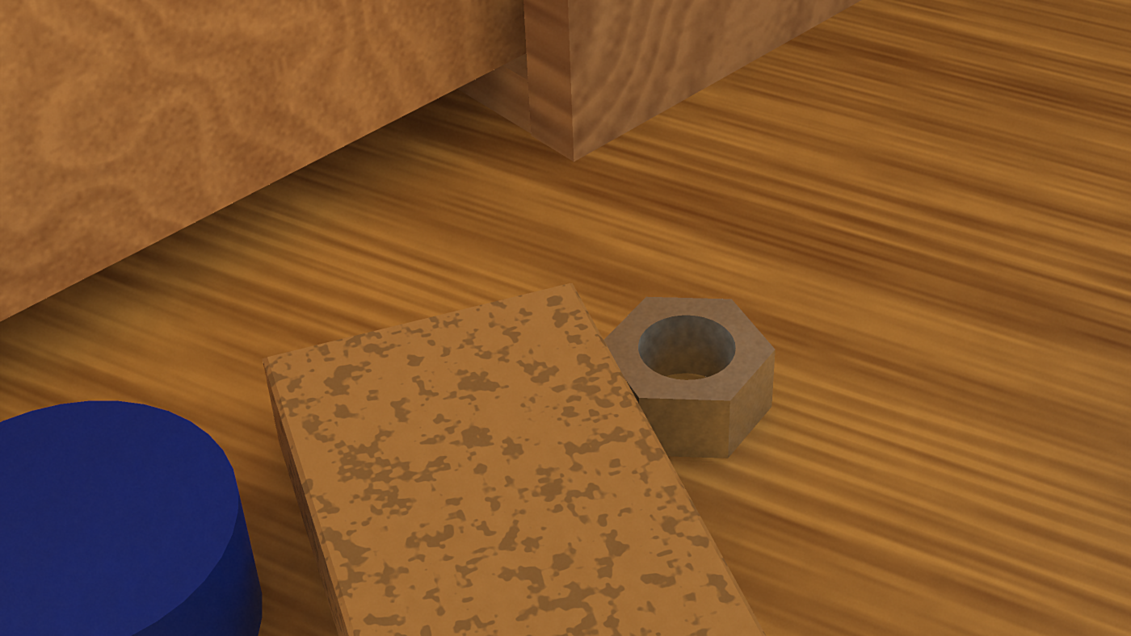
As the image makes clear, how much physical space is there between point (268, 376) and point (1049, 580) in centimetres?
12.7

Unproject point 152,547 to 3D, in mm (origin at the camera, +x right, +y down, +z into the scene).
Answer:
(-59, 33, 246)

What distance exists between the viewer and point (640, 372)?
11.23 inches

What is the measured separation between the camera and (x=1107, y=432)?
0.290 m

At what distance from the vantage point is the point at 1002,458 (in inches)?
11.28

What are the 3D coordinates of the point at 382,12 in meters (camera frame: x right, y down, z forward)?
(-0.035, -0.058, 0.328)

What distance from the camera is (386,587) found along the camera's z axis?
0.795 feet

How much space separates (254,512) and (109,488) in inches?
1.30

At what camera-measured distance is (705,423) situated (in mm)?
283

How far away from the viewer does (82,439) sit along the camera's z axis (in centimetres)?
26.3

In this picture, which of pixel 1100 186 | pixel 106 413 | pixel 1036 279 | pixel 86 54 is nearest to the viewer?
pixel 106 413

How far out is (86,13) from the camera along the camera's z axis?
28.3cm

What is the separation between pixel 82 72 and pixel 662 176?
0.118 m

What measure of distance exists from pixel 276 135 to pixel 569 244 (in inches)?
2.34

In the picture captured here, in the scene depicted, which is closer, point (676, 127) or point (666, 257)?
point (666, 257)

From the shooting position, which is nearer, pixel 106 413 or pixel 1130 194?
pixel 106 413

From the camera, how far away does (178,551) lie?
0.804 feet
